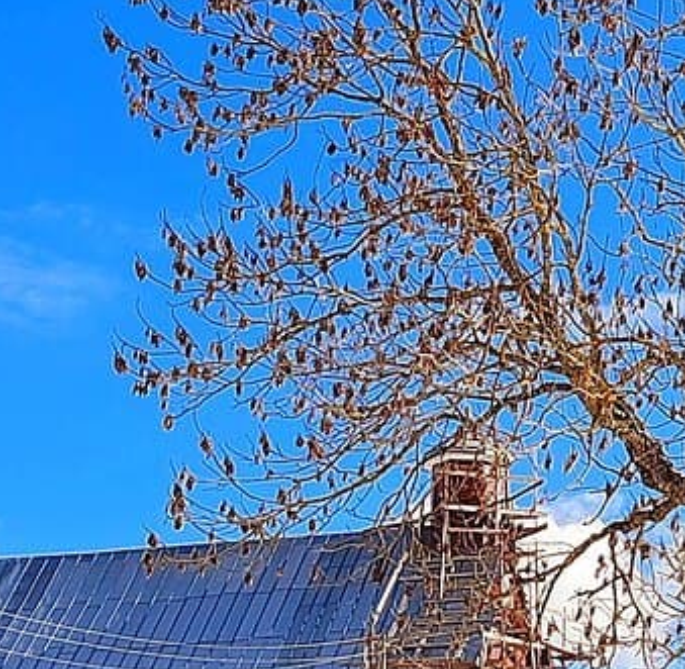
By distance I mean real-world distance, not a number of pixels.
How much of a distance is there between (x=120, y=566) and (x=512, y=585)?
3022 centimetres

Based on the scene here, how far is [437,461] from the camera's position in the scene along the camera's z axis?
28.0ft

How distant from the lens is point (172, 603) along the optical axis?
36.5 m

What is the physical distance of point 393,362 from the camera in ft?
27.0

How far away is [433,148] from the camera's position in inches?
321

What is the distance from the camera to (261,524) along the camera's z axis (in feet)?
27.6

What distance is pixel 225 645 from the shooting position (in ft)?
114

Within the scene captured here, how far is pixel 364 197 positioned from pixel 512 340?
916 millimetres

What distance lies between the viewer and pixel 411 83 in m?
8.23

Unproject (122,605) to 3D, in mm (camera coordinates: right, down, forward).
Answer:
(-4310, 5323, 37110)

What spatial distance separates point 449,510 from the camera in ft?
31.6

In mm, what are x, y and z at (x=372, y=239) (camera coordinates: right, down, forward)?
(134, -414, 8183)

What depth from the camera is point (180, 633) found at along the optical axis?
35635mm

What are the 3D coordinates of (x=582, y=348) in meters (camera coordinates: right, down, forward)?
(1.06, 0.06, 8.18)
